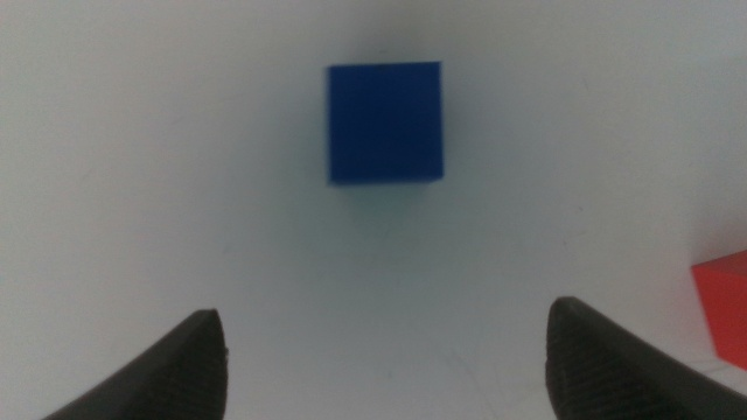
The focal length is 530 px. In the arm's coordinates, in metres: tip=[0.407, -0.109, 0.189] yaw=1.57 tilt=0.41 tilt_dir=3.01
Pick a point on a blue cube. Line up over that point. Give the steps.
Blue cube: pixel (385, 95)
Going straight down, the gripper lands at: (367, 283)
Gap right in the picture ~ 0.009 m
Gap up in the picture ~ 0.087 m
Picture right, in the arm's axes = (cos(yaw), sin(yaw)) = (cos(1.57), sin(1.57)) = (0.001, 1.000)
Picture up, in the arm's axes = (-sin(yaw), cos(yaw)) = (-1.000, 0.001)
Move = gap right * picture right + gap up * picture up = 0.009 * (0.001, 1.000) + 0.087 * (-1.000, 0.001) = (-0.087, 0.009) m
New position = tip + move = (0.407, -0.109) + (-0.087, 0.009) = (0.320, -0.100) m
Length of the move = sqrt((-0.087)**2 + 0.009**2) = 0.087 m
Lined up before moving (within 0.02 m)? 0.087 >= 0.02, so no
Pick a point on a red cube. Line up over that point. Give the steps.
Red cube: pixel (719, 274)
Going straight down, the gripper lands at: (367, 283)
Gap right in the picture ~ 0.172 m
Gap up in the picture ~ 0.000 m
Picture right, in the arm's axes = (cos(yaw), sin(yaw)) = (cos(1.57), sin(1.57)) = (0.001, 1.000)
Picture up, in the arm's axes = (-sin(yaw), cos(yaw)) = (-1.000, 0.001)
Move = gap right * picture right + gap up * picture up = 0.172 * (0.001, 1.000) + 0.000 * (-1.000, 0.001) = (0.000, 0.172) m
New position = tip + move = (0.407, -0.109) + (0.000, 0.172) = (0.407, 0.063) m
Length of the move = sqrt(0.000**2 + 0.172**2) = 0.172 m
Lined up before moving (within 0.02 m)? 0.172 >= 0.02, so no
